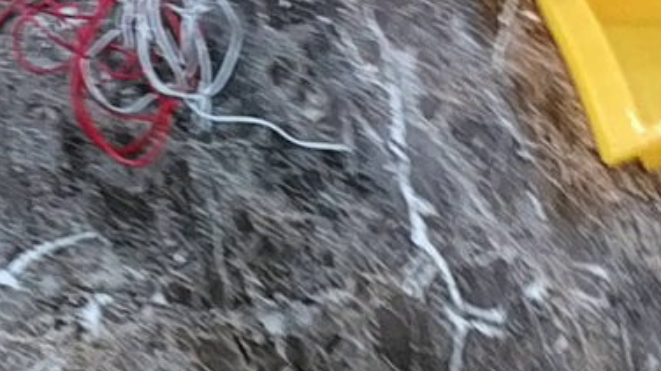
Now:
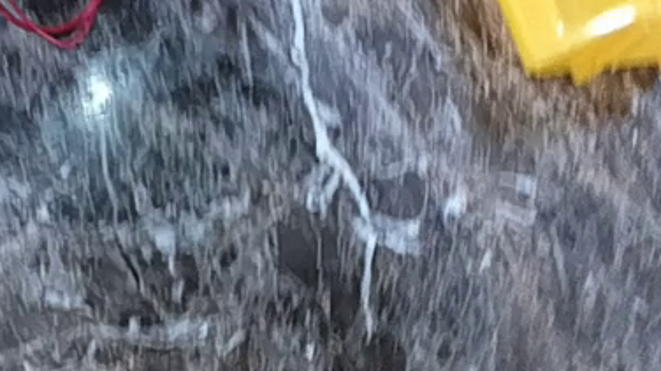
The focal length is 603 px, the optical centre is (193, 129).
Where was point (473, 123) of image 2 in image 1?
[553, 212]
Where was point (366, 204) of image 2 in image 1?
[457, 292]
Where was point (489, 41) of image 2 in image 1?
[568, 128]
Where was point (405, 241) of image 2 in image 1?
[491, 326]
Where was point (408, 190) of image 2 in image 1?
[495, 278]
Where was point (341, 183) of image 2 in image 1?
[435, 272]
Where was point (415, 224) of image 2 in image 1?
[501, 309]
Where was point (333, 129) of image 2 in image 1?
[428, 219]
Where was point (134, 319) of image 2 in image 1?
out of view
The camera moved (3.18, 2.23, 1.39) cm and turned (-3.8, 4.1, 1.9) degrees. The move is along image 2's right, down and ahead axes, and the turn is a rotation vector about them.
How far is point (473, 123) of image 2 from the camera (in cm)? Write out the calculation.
Match in image 1: (553, 212)
Lens distortion: too large to triangulate
Depth ≈ 28.4 cm
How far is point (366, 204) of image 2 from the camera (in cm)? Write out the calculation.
Match in image 1: (457, 292)
Lens distortion: too large to triangulate
Depth ≈ 26.1 cm
